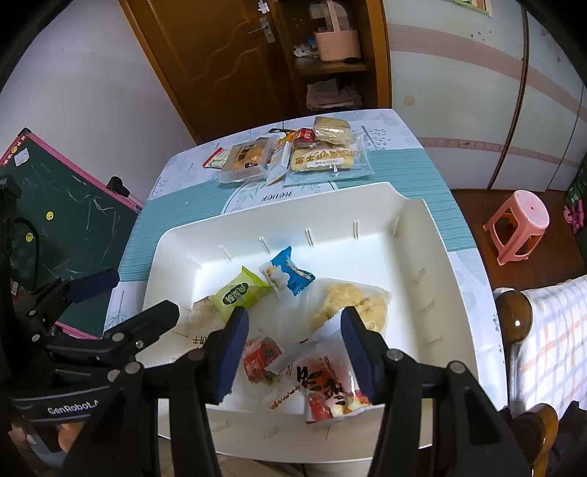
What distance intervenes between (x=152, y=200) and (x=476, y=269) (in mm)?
678

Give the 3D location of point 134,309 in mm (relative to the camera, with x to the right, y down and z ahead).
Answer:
(-293, 105, 325)

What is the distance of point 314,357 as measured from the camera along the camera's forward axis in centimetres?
17.7

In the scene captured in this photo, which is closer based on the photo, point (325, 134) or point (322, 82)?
point (325, 134)

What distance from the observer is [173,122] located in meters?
1.24

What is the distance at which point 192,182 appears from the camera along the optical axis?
466 millimetres

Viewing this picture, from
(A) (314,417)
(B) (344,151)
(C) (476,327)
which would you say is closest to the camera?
(A) (314,417)

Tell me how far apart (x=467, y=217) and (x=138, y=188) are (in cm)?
185.5

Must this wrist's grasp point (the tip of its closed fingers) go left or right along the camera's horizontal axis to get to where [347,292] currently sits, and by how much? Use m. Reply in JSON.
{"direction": "right", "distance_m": 0.055}

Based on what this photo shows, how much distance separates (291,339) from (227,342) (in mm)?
170

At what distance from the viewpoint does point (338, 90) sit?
3.196ft

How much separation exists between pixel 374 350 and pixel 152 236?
475 millimetres

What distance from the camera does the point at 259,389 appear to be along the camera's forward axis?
213mm

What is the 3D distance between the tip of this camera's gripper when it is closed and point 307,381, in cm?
8.7

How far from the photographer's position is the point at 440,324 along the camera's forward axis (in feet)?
0.57

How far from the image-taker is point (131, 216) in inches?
26.13

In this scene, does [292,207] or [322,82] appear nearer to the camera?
[292,207]

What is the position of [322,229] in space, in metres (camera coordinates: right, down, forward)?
(0.035, -0.028, 0.277)

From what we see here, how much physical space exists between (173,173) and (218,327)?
47.3 cm

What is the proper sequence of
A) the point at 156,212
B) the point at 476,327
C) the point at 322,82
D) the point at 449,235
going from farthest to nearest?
1. the point at 322,82
2. the point at 156,212
3. the point at 449,235
4. the point at 476,327

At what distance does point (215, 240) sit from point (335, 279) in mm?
162

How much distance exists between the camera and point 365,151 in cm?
38.2

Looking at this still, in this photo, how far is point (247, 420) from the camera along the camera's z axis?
20.3 cm

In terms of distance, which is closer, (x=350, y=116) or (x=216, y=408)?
(x=216, y=408)

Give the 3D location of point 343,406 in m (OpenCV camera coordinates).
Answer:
(0.041, 0.130, 0.154)

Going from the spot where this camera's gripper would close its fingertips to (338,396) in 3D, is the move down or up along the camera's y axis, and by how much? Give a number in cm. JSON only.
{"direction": "down", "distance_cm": 8.3}

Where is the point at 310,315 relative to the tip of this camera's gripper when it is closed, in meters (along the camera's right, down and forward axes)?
(0.018, 0.037, 0.125)
